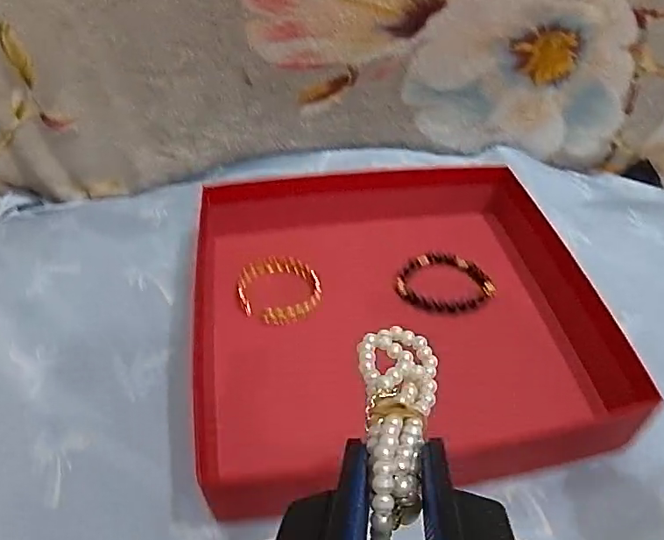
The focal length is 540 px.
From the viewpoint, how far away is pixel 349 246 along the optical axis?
0.42 m

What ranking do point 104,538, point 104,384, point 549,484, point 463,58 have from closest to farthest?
point 104,538 < point 549,484 < point 104,384 < point 463,58

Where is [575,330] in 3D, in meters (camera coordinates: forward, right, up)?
(0.333, 0.162, -0.039)

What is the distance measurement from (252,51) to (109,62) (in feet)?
0.43

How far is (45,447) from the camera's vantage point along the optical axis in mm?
280

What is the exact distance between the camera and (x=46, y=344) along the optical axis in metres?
0.34

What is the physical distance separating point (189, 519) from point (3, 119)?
0.43 m

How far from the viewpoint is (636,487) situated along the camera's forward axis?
0.25 m

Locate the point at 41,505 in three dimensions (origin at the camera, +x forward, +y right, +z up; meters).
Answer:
(0.246, -0.165, -0.124)

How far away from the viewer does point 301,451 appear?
0.928ft

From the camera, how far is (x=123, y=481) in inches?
10.43

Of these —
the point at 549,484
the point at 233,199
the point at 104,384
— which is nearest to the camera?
the point at 549,484

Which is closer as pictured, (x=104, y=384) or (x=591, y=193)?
(x=104, y=384)

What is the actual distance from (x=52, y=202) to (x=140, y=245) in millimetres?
177

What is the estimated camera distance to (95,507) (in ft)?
0.82

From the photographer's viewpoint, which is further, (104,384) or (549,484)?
(104,384)

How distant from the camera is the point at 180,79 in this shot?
1.469ft

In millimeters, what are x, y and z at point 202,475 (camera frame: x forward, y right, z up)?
(222, -59, -89)

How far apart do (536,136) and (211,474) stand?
0.43 m

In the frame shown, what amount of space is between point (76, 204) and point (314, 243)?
0.867ft

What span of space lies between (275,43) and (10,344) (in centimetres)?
31.7

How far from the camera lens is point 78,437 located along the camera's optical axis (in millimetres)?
286

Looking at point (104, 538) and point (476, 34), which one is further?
point (476, 34)
